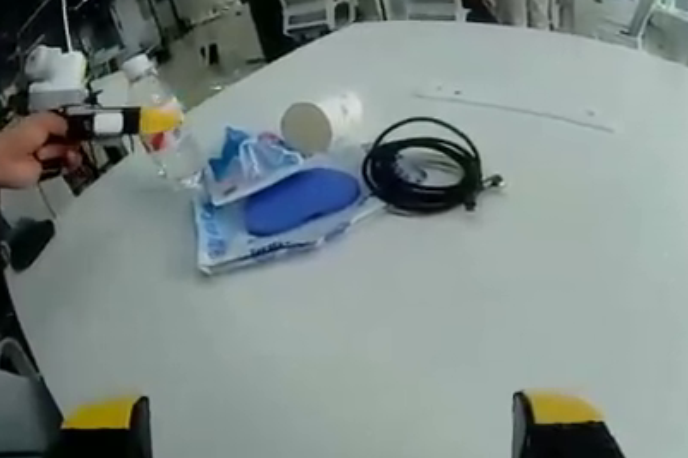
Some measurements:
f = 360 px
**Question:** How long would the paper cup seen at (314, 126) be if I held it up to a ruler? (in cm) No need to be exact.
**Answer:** 9 cm

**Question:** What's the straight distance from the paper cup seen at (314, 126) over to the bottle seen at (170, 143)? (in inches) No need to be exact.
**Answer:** 7 in

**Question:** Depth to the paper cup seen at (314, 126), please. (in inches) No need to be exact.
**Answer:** 15 in

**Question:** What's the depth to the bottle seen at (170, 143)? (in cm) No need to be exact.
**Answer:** 37 cm

